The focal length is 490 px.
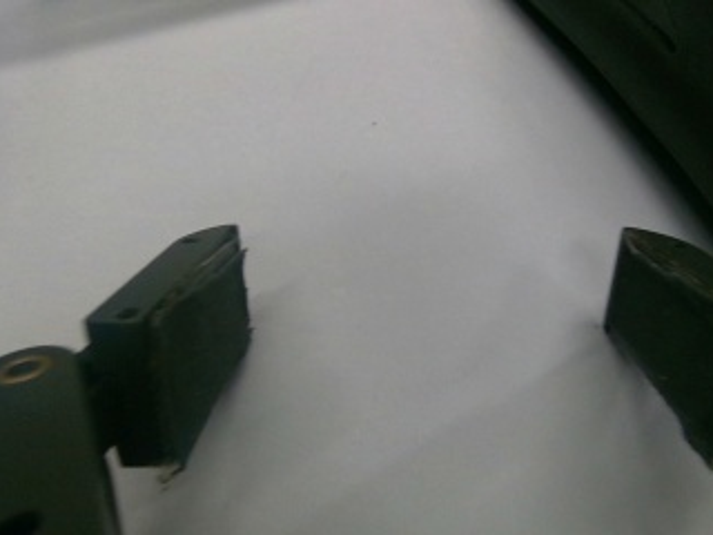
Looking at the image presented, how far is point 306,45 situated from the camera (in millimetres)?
165

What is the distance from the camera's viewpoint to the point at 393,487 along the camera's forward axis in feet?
0.285

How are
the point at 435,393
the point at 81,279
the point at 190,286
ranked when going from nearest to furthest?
1. the point at 190,286
2. the point at 435,393
3. the point at 81,279

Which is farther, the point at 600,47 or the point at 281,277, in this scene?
the point at 600,47

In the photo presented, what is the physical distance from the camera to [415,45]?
162 millimetres

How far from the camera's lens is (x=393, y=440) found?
0.300ft

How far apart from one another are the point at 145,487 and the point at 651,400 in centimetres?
9.7

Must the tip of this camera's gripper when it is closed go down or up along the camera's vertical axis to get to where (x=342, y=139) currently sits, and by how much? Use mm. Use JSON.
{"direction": "up", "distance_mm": 32}

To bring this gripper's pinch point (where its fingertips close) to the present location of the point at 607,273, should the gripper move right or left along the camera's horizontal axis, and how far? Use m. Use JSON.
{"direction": "right", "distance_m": 0.045}

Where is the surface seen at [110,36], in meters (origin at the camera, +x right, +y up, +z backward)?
(-0.084, 0.079, -0.172)

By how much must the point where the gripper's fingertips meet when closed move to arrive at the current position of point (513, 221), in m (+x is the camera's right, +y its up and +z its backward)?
(0.026, 0.007, -0.012)

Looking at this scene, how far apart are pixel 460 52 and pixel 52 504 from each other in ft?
0.522

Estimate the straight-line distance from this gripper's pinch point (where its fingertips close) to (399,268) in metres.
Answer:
0.008

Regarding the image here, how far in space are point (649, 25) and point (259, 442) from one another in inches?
5.35

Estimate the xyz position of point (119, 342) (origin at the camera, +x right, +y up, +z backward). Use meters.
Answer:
(-0.030, -0.010, -0.065)

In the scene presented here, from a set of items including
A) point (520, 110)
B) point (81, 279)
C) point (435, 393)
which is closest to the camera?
point (435, 393)

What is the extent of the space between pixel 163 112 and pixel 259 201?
4.9cm

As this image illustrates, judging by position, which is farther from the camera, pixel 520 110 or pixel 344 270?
pixel 520 110

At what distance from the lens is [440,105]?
0.144 m

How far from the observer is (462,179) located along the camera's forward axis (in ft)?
0.418

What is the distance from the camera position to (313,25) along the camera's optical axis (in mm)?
171

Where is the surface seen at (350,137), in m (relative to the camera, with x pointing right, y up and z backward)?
(-0.001, 0.037, -0.139)

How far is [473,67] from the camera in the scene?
154 millimetres

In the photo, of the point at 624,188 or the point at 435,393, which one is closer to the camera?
the point at 435,393

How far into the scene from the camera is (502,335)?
0.334 ft

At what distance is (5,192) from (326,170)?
0.084 meters

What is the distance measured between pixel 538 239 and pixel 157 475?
0.095m
